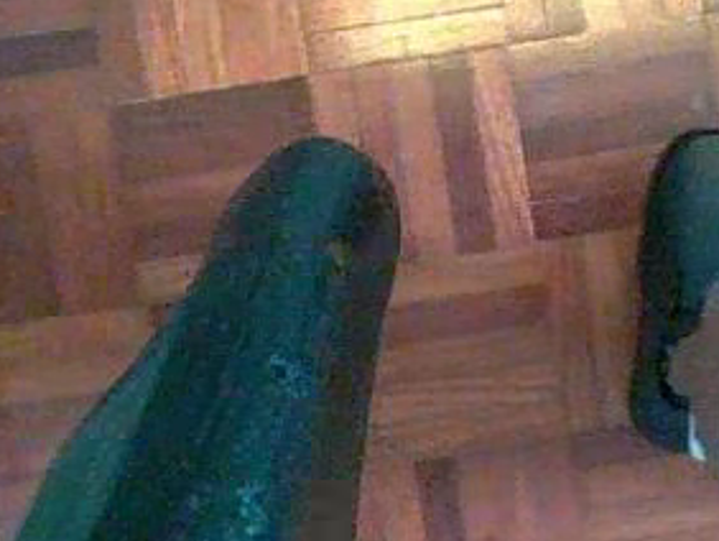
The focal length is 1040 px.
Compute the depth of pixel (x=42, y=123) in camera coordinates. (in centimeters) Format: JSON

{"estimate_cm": 66.9}

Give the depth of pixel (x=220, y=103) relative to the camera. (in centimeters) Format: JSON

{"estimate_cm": 65.1}

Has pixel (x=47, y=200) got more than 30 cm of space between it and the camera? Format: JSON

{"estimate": true}

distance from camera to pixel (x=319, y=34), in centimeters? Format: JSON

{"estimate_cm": 63.4}

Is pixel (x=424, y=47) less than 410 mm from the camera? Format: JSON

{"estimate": false}

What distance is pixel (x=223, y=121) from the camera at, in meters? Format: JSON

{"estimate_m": 0.653}

